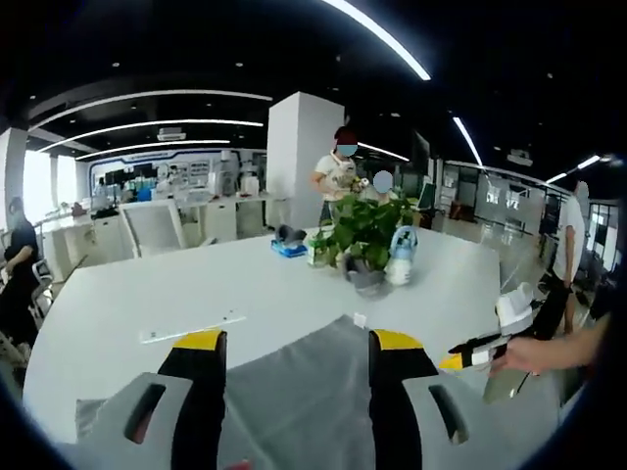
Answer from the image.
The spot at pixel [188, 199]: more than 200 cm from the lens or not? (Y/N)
Y
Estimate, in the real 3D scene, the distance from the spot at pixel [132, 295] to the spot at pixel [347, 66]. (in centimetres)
337.8 cm
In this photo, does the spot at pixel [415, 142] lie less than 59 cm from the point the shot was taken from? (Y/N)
N
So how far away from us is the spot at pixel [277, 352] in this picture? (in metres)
0.386 m
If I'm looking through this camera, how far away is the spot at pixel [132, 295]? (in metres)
0.490 m
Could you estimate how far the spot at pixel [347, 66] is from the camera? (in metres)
2.188 m
